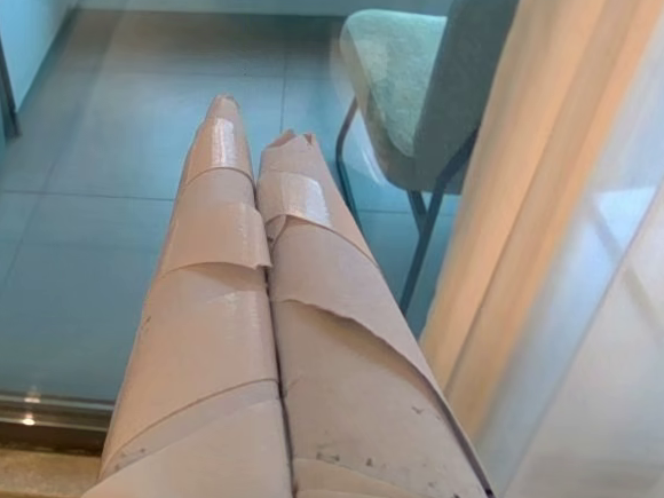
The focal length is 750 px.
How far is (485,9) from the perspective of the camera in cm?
72.0

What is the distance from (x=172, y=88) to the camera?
0.792 metres

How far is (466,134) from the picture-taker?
2.682ft

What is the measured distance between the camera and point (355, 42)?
0.748 metres

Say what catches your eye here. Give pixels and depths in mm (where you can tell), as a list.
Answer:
- bare glass (96,174)
- grey chair (417,83): 780 mm

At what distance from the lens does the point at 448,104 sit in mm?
794

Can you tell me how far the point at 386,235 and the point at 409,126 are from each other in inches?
6.41

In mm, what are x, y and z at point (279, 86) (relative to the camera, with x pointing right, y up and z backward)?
(-57, 171, -787)

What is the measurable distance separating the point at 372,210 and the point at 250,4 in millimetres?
295

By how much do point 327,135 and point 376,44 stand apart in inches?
4.87

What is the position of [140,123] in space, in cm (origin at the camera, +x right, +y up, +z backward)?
(-21.9, 14.3, -82.6)

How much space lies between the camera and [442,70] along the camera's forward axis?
768mm

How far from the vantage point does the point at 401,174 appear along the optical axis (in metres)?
0.864

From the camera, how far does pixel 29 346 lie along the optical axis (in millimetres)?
1123
